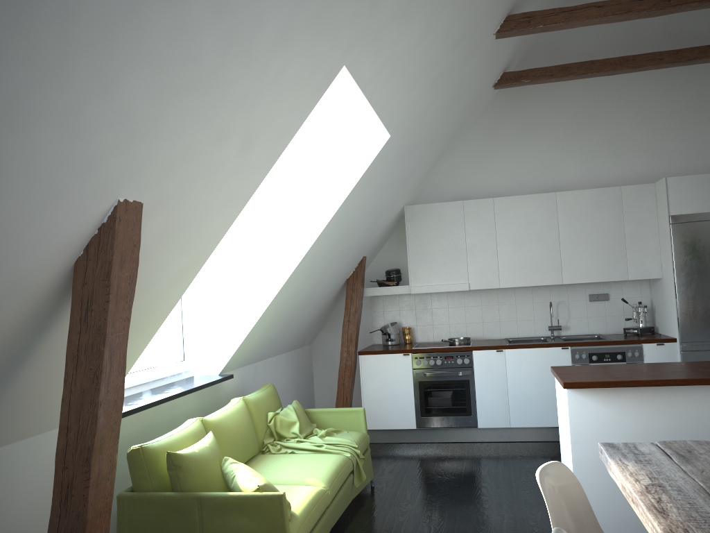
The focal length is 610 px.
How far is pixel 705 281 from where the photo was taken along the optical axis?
5432 millimetres

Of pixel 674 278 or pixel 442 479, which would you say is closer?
pixel 442 479

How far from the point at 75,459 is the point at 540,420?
15.0 feet

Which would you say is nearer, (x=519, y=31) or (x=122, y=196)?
(x=122, y=196)

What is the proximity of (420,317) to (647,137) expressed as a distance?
2985 mm

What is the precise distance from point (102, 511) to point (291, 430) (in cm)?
231

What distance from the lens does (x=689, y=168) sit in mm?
6205

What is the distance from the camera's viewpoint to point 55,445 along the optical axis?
285 centimetres

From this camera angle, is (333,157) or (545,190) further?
(545,190)

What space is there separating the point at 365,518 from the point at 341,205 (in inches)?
84.4

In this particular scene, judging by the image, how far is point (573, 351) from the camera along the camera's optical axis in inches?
223

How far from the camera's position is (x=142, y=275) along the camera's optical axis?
8.54 ft

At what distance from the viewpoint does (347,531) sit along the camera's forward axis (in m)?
3.88

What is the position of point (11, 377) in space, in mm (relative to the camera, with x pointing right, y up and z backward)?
(-1265, -407, -2264)

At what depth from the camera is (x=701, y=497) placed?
192 cm

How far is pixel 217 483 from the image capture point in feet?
9.99

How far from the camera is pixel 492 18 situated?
4608 mm

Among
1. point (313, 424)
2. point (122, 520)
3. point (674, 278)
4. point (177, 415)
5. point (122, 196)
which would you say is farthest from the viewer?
point (674, 278)

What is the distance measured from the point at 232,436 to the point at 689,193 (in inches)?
176

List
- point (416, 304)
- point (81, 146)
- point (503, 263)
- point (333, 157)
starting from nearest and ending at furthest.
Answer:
1. point (81, 146)
2. point (333, 157)
3. point (503, 263)
4. point (416, 304)

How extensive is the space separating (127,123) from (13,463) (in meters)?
1.62

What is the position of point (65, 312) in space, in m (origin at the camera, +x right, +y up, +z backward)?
(-1.08, -0.17, -2.29)

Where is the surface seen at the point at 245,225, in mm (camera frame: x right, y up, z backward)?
(-815, 306, -4559)
